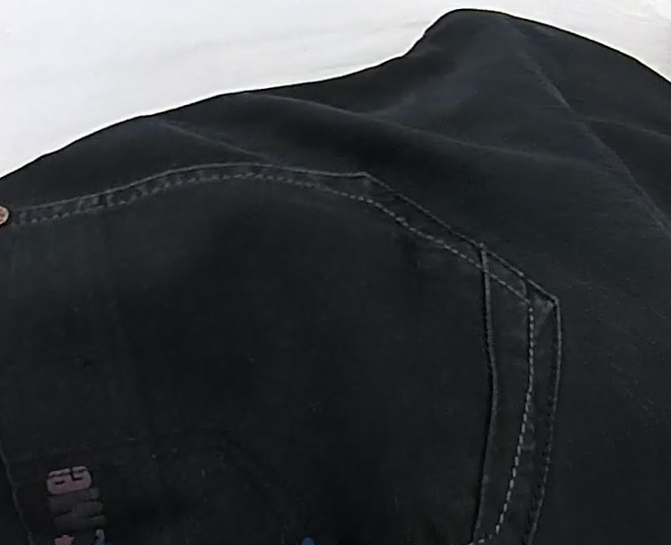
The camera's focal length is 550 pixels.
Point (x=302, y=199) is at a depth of 15.9 centimeters.
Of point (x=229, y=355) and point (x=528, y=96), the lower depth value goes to point (x=229, y=355).
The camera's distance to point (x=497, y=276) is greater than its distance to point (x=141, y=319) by 2.4 centimeters.
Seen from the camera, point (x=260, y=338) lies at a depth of 13.6 centimeters.
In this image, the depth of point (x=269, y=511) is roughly 11.7 centimeters.
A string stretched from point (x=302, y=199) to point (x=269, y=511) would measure 8.5 centimeters.
